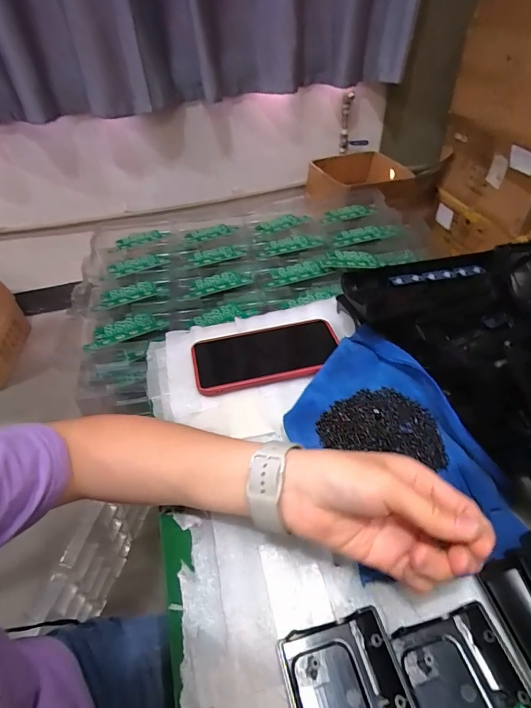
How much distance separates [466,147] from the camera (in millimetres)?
1491

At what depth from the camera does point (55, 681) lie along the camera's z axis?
35.5cm

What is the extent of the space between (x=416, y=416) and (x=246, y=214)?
0.733 metres

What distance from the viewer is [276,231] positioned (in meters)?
0.883

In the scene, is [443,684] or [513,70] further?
[513,70]

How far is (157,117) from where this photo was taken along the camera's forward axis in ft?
4.182

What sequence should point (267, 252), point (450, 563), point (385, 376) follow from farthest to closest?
1. point (267, 252)
2. point (385, 376)
3. point (450, 563)

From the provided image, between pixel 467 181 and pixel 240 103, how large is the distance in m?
0.887

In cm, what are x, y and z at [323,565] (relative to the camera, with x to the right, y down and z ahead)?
(4.3, 15.9, 29.8)

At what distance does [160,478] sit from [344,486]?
144mm

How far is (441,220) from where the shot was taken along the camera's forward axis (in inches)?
65.71

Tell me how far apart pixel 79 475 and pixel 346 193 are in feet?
4.778

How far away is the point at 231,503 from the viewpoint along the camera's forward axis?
0.285 meters

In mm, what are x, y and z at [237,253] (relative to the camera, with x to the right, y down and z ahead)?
(-58, -207, 814)

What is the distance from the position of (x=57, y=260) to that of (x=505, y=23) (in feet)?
5.657

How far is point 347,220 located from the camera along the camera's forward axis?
0.892 metres

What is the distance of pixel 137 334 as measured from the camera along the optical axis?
631 millimetres

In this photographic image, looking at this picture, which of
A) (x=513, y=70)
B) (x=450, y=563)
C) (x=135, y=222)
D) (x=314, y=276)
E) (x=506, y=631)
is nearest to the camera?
(x=450, y=563)

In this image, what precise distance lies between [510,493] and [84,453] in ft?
1.142

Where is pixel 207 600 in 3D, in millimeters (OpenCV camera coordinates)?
(-42, 181, 290)

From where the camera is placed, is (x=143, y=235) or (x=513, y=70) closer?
(x=143, y=235)

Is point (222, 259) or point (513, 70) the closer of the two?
point (222, 259)

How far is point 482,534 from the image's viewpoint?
22.3cm
